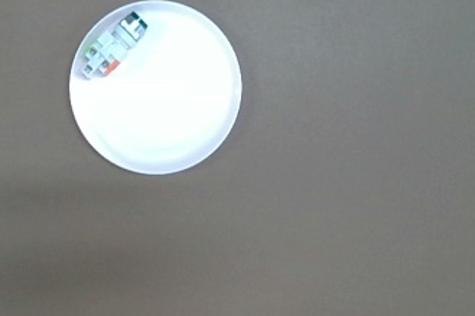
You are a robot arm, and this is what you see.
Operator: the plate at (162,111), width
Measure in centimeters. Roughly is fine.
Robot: roughly 18cm
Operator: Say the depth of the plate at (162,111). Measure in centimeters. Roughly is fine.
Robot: roughly 62cm
